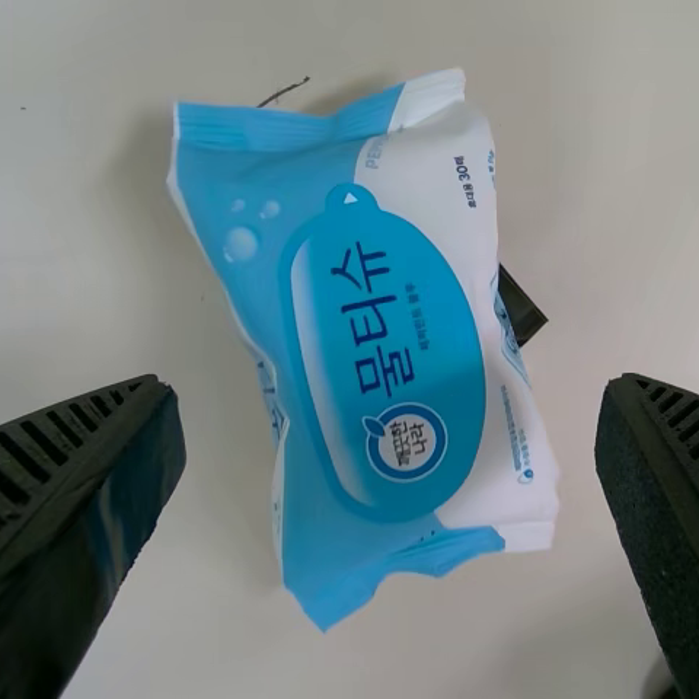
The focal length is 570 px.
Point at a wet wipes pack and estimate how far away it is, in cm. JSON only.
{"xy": [344, 226], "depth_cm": 13.5}
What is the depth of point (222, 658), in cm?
18.5
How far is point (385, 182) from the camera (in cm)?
13.9
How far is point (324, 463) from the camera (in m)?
0.14
